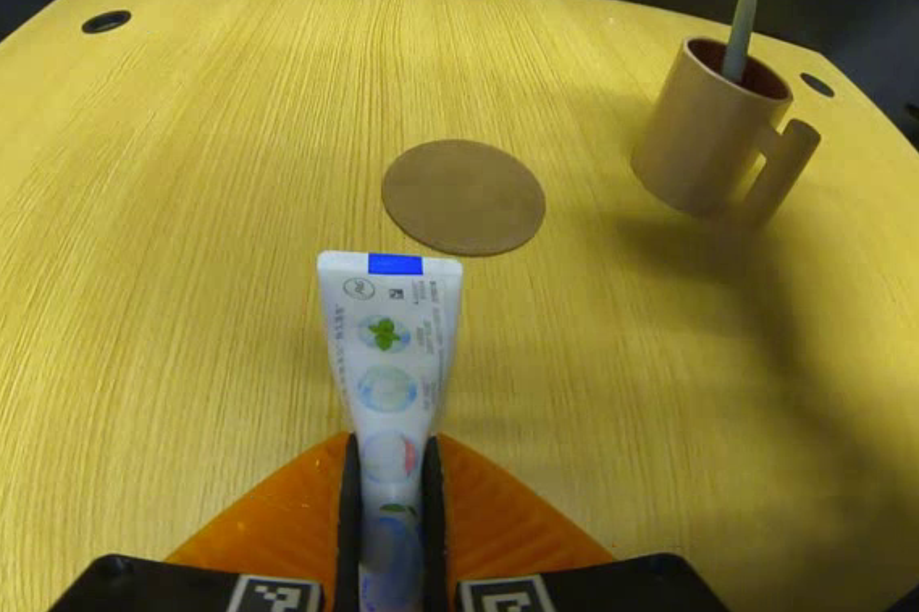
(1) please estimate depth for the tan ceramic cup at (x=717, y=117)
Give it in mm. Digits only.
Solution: 229
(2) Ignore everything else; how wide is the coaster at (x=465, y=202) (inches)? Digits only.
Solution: 3.5
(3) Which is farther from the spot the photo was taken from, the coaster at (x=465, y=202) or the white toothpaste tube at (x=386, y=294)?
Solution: coaster
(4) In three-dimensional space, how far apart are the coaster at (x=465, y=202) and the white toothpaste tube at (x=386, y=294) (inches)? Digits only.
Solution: 5.5
